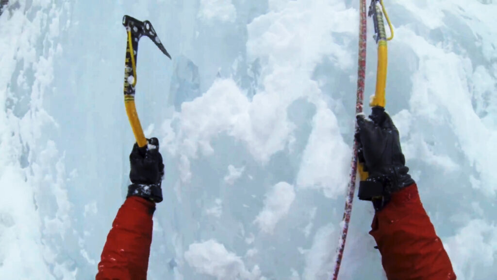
the glove cuff @ (146, 192) distance from lens ... 1.23 meters
straight-line distance the glove cuff @ (146, 192) to pixel (306, 152) ... 0.49 meters
estimated depth of the ice axe head ... 1.31 meters
Distance (pixel (241, 98), the ice axe head @ (142, 31)) ... 0.36 meters
pixel (306, 152) depth from viewpoint ... 1.38 meters
pixel (241, 98) depth ... 1.44 meters
